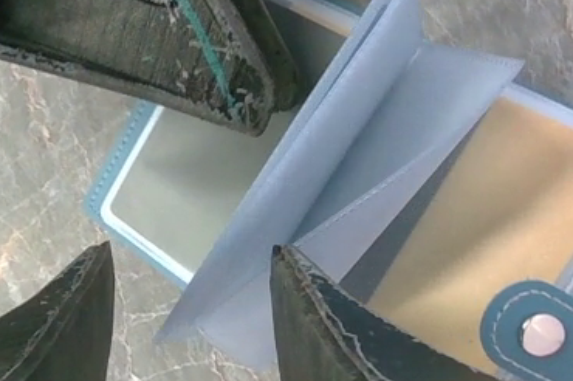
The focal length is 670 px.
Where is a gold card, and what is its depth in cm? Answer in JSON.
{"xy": [536, 177], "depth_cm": 16.3}
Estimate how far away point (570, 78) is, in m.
0.18
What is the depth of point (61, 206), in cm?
25.3
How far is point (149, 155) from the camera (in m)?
0.22
